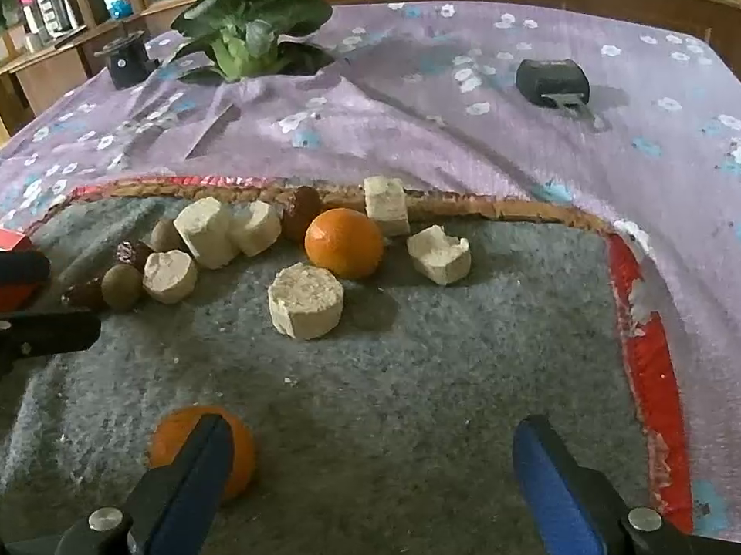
[request] From this photo, how wide is the orange at pixel 344,241 in centimeters?
[reply] about 3.3 cm
[request] What is the depth value of the orange at pixel 344,241 in centimeters?
[reply] about 19.3 cm
